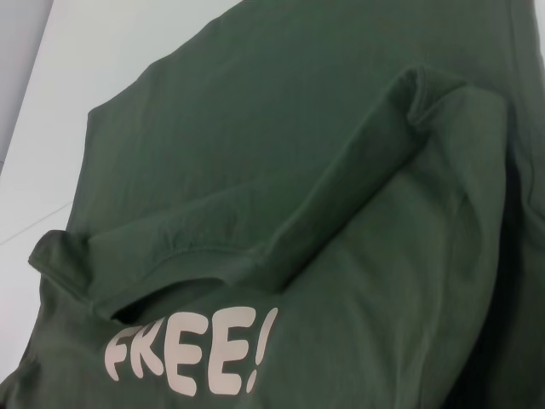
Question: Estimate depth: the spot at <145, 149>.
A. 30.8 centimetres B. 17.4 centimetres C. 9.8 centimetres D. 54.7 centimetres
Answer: D. 54.7 centimetres

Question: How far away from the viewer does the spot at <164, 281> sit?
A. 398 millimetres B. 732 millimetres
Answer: A. 398 millimetres

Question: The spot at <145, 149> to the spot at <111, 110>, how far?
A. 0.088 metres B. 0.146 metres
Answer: B. 0.146 metres

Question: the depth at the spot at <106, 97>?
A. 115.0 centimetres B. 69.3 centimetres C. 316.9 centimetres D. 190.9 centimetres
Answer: B. 69.3 centimetres

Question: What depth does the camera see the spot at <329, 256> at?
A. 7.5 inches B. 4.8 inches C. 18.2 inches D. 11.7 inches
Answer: D. 11.7 inches

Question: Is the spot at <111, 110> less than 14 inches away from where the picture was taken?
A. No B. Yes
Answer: A. No

